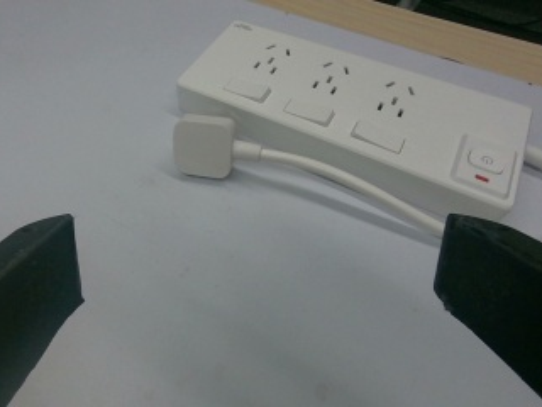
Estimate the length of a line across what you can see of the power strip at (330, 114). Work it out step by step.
Physical size ~ 21.0 cm
Endpoints: (186, 71), (519, 171)
Size in the image = sqrt((519 - 186)**2 + (171 - 71)**2) = 348 px
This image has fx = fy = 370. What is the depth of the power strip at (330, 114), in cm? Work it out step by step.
Distance from the camera = focal length * physical size / size in the image = 370 * 21.0 / 348 = 22.3 cm
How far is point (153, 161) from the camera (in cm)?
24.6
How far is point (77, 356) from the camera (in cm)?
17.9
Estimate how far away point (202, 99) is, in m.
0.249
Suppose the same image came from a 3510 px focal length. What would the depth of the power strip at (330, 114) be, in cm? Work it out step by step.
Distance from the camera = focal length * physical size / size in the image = 3510 * 21.0 / 348 = 211.8 cm
